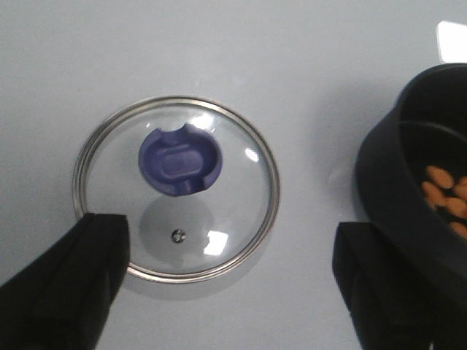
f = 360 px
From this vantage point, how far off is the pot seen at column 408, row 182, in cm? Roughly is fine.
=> 24
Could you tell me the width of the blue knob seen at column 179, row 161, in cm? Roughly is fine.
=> 6
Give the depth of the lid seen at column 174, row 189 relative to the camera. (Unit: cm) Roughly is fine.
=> 25
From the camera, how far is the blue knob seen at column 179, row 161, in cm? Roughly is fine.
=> 26
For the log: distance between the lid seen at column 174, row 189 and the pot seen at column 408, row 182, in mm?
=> 161
